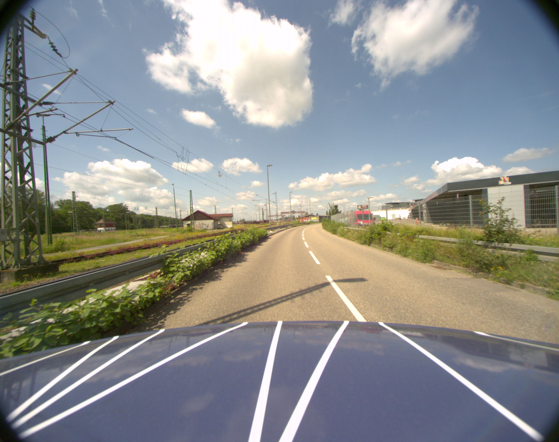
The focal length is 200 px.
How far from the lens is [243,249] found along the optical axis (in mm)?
9943

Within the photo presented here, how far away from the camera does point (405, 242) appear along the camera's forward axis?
8376 mm

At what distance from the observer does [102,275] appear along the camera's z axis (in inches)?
321

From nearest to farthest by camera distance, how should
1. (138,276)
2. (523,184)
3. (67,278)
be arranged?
1. (138,276)
2. (67,278)
3. (523,184)

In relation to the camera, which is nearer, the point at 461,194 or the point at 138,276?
the point at 138,276

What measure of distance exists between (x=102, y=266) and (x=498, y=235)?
52.0 ft

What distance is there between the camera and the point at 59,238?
22.7 meters

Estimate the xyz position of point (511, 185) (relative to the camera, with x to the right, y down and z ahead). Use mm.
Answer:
(16148, -2619, 13726)

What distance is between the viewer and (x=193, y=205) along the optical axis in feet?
195

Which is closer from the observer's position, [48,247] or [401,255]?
[401,255]

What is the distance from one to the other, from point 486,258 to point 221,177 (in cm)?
1955

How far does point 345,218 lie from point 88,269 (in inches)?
875

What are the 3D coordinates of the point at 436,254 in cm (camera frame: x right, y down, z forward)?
(520, 103, 655)

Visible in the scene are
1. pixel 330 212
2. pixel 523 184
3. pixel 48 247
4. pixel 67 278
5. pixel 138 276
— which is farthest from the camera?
pixel 330 212

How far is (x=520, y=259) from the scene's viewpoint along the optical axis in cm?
445

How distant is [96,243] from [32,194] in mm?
19906

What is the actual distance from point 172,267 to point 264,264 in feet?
11.8

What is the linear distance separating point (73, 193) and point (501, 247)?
78.3 m

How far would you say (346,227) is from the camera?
66.5 ft

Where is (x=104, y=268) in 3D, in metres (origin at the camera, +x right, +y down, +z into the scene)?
(-8.82, 2.26, 9.82)

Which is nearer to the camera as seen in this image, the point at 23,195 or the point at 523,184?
the point at 23,195

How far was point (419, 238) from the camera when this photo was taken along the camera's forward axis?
825 cm

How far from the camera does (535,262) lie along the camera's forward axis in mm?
4294
